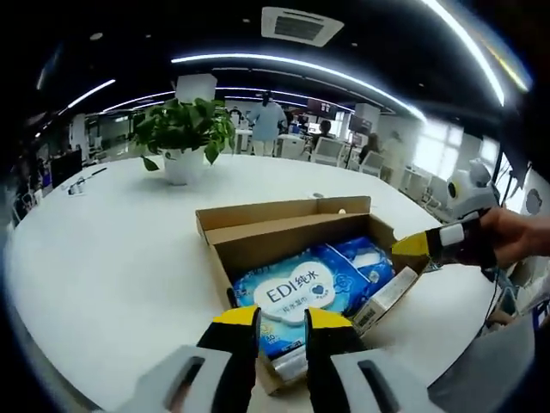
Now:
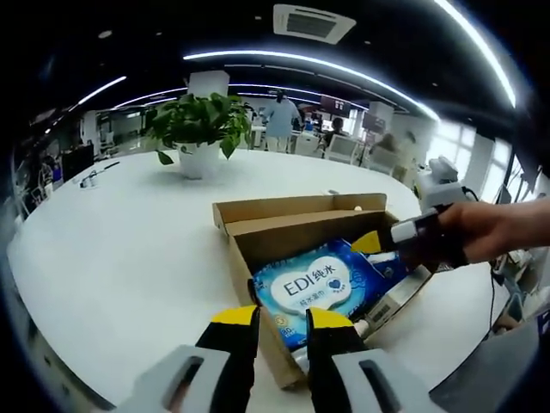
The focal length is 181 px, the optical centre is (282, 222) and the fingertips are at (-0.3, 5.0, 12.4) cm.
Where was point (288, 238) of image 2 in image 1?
[270, 245]
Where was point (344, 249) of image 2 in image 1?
[327, 254]
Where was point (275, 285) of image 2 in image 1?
[258, 292]
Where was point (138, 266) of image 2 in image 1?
[126, 274]
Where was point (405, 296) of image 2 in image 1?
[390, 300]
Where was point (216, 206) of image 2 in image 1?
[198, 213]
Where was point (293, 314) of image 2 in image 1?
[276, 321]
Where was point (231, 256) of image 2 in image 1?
[213, 265]
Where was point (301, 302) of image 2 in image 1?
[284, 309]
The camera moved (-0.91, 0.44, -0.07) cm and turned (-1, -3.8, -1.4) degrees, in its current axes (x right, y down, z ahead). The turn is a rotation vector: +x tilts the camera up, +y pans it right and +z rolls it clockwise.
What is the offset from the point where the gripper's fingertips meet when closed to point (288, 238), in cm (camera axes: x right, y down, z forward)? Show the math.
Match in image 1: (270, 245)
Lens distortion: small
With the camera's turn undone = (270, 245) rotated by (1, 3.8, 1.4) degrees = (282, 242)
Shift in x = 282 - 288 = -6 px, too small to triangulate
Depth by eye ~ 23.3 cm
Right of the camera = (x - centre x) * depth / focal length = (288 - 282) * 23.3 / 181 = 0.8 cm
Down from the camera = (y - centre y) * depth / focal length = (238 - 222) * 23.3 / 181 = 2.1 cm
From the fingertips = (right, down, depth) - fingertips = (0.8, 2.1, 23.3) - (-0.3, 5.0, 12.4) = (1.1, -2.9, 10.9) cm
Between the fingers? no
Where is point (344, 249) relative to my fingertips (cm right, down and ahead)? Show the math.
Match in image 1: (327, 254)
Lens distortion: small
With the camera's turn undone = (327, 254) rotated by (1, 3.8, 1.4) degrees = (339, 253)
Shift in x = 339 - 344 = -5 px, too small to triangulate
Depth by eye ~ 26.3 cm
Right of the camera ~ 9.3 cm
Down from the camera ~ 4.1 cm
From the fingertips = (right, down, depth) - fingertips = (9.3, 4.1, 26.3) - (-0.3, 5.0, 12.4) = (9.6, -0.9, 13.9) cm
Between the fingers? no
